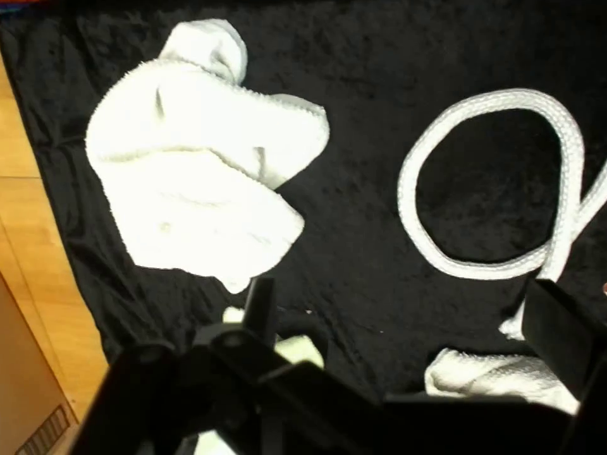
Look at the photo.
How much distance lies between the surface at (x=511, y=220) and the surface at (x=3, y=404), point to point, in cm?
Around 56.1 cm.

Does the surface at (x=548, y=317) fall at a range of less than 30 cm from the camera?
yes

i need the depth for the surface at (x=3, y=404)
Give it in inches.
Maybe 20.6 in.

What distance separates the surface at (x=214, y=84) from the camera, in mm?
That's 332 mm.

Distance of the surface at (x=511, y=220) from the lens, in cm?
About 35.7 cm.

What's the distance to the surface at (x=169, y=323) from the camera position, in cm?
49.5 cm, roughly.

